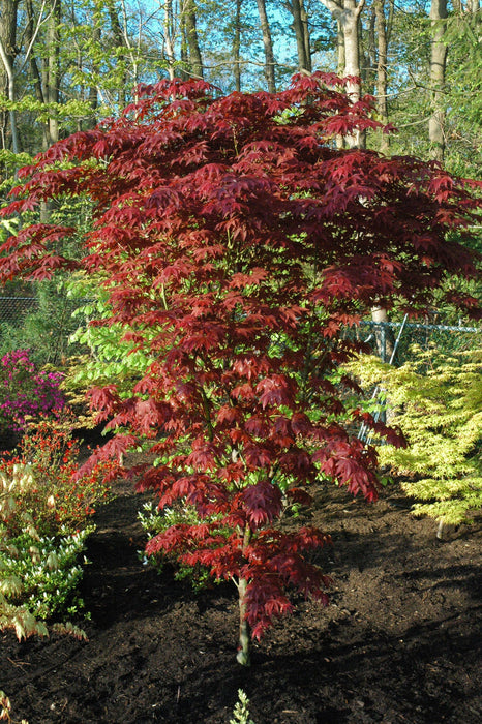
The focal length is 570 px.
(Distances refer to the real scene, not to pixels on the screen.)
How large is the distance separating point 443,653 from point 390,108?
47.0ft

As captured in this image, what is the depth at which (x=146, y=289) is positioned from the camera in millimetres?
3193

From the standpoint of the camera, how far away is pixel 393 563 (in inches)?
160

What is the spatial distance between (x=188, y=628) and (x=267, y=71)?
52.2 feet

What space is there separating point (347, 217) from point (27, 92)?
22468 mm

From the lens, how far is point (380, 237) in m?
3.06

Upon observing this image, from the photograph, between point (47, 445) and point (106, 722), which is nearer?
point (106, 722)

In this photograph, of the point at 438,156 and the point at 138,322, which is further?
the point at 438,156

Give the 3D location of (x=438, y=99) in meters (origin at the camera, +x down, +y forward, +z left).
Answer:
(-4.12, 8.89, -3.10)

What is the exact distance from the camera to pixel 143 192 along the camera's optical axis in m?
3.32

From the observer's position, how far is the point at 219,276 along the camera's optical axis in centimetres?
285

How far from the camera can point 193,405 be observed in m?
3.04

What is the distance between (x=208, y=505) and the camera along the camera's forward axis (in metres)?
2.80

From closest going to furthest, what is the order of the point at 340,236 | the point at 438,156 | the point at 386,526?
the point at 340,236 < the point at 386,526 < the point at 438,156

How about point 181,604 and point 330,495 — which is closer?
point 181,604

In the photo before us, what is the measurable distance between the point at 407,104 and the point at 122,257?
12691 mm

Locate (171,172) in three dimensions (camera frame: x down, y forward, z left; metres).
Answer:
(-1.01, 3.00, 0.37)

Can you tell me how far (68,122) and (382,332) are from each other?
26.6 feet

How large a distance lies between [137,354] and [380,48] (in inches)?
448

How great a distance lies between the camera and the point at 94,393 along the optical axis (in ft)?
9.61

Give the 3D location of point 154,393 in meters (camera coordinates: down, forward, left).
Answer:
(0.17, 3.10, 0.47)

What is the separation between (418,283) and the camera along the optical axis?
3.08 m

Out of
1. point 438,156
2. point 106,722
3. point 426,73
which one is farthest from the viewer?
point 426,73
